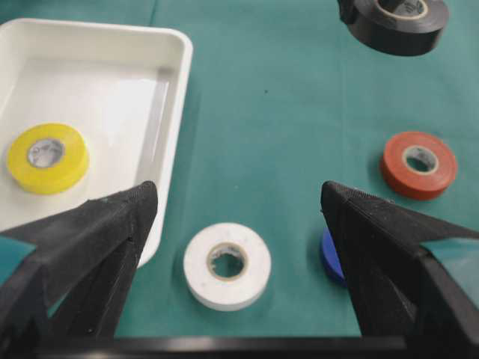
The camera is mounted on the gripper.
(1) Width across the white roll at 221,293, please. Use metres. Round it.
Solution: 0.08 m
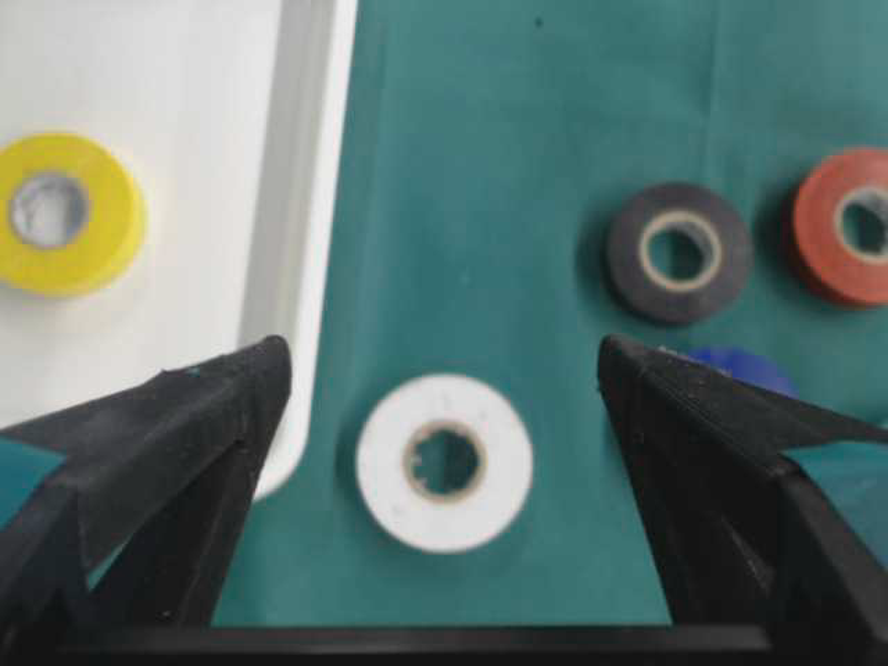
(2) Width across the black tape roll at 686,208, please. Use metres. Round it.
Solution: 0.07 m
